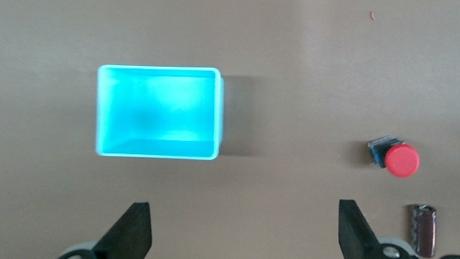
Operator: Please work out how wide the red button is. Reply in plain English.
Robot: Something like 0.038 metres.
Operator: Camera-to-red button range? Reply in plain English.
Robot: The red button sits about 0.363 metres away.
